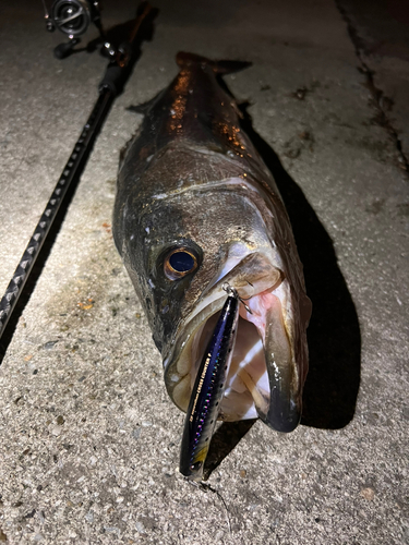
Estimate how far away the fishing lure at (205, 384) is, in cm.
24.4
